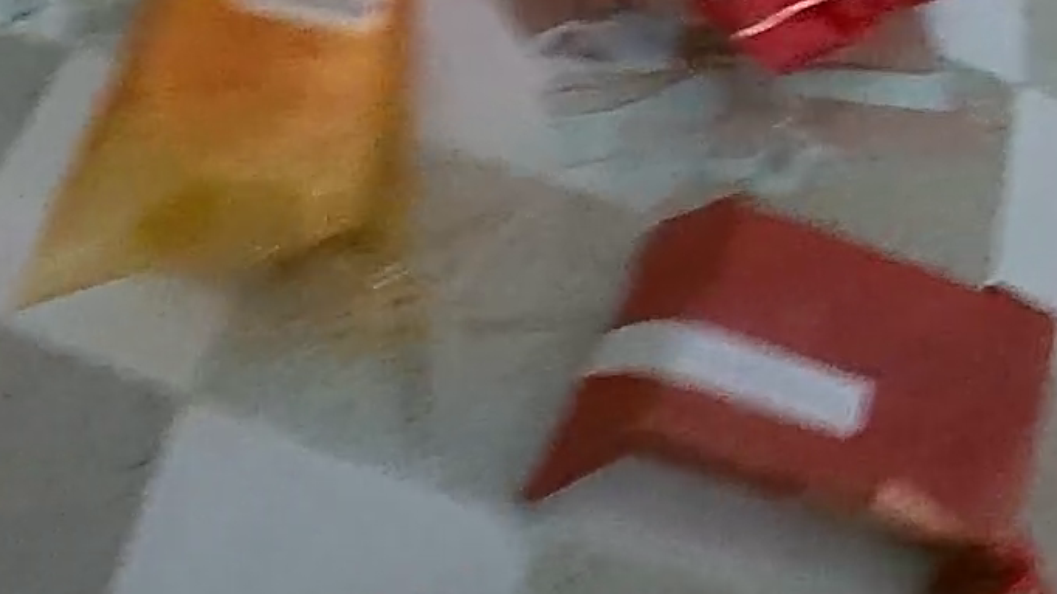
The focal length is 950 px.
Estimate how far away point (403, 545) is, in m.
0.15
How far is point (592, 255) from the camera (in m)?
0.17
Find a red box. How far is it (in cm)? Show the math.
Position in the image: (785, 359)
Opposite edges: (602, 345), (1046, 394)
Size in the image = sqrt((1046 - 602)^2 + (394 - 345)^2) = 447 px
Actual size ≈ 6.9 cm
Distance = focal length * actual size / size in the image = 950 * 6.9 / 447 = 14.7 cm
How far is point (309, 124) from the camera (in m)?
0.13
